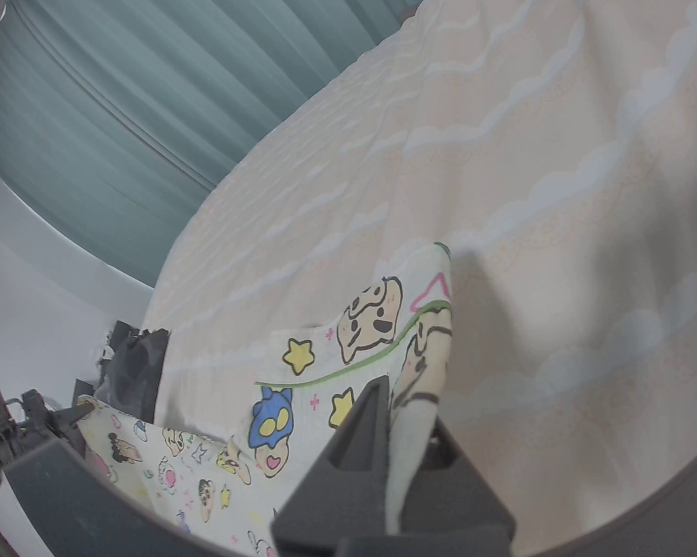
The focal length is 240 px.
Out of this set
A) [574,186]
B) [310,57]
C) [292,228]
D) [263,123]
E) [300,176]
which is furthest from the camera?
[263,123]

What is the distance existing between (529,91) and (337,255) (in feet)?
0.588

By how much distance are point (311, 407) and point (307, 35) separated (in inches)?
51.16

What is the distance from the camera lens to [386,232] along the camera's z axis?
0.435 ft

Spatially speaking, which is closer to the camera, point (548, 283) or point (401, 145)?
point (548, 283)

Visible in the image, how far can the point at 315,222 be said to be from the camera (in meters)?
0.237

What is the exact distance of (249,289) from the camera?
0.273 meters

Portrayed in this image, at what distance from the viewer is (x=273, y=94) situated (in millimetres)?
972

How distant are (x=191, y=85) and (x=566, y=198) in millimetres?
1513

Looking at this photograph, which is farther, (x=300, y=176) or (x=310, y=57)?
(x=310, y=57)

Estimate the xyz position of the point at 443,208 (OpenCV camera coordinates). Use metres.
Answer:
(0.052, -0.038, 0.123)

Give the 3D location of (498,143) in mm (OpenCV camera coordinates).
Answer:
(88, -80, 113)

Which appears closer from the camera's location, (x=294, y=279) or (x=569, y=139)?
(x=569, y=139)

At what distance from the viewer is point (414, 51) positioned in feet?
0.823

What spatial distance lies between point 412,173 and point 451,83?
0.321 feet

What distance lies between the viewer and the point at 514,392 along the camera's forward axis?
0.252 feet

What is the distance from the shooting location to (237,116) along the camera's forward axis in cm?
104.3

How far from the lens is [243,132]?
112.4cm

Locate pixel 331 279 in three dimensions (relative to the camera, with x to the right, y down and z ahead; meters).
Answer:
(-0.013, 0.001, 0.180)

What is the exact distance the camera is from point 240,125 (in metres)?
1.090

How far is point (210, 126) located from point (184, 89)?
245 mm

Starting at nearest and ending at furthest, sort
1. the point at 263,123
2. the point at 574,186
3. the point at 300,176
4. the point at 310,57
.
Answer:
1. the point at 574,186
2. the point at 300,176
3. the point at 310,57
4. the point at 263,123

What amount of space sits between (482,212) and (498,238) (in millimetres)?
18
